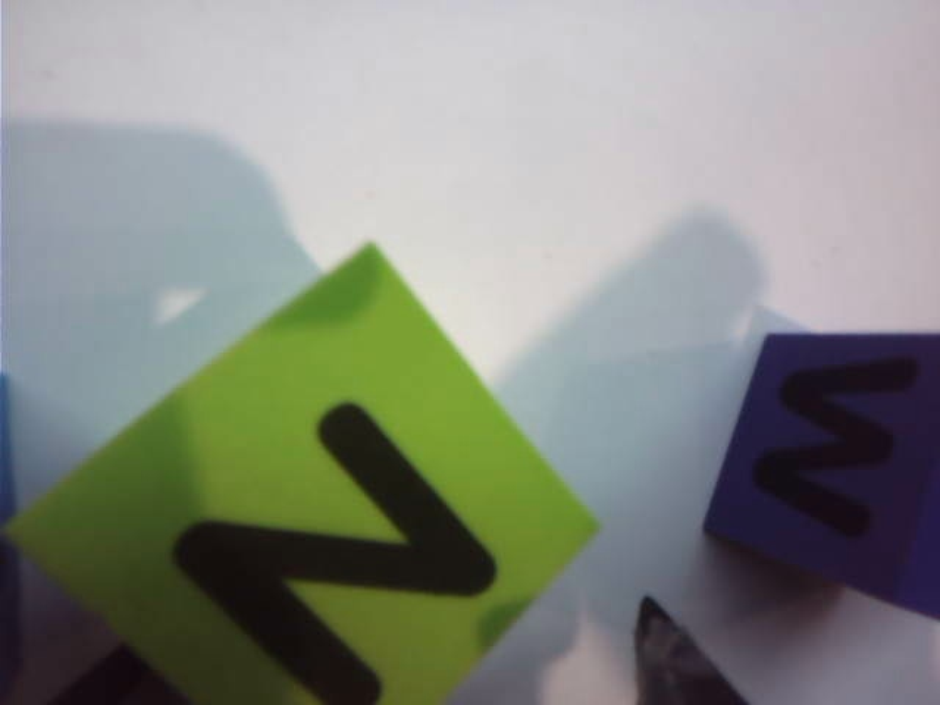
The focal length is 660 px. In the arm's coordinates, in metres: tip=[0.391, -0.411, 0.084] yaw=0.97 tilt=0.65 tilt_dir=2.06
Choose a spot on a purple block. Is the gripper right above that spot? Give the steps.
Purple block: pixel (827, 488)
Spot straight below the gripper: (417, 621)
Gap right in the image: about 0.085 m
Gap up in the image: about 0.016 m
Image right, in the arm's axes = (cos(yaw), sin(yaw)) = (cos(0.97), sin(0.97)) = (0.565, 0.825)
Image up, in the arm's axes = (-sin(yaw), cos(yaw)) = (-0.825, 0.565)
Move = gap right * image right + gap up * image up = 0.085 * (0.565, 0.825) + 0.016 * (-0.825, 0.565) = (0.035, 0.079) m
Goal = tip + move = (0.391, -0.411) + (0.035, 0.079) = (0.426, -0.332) m
Distance to move = sqrt(0.035^2 + 0.079^2) = 0.086 m
Lined up (within 0.02 m)? 0.086 >= 0.02, so no
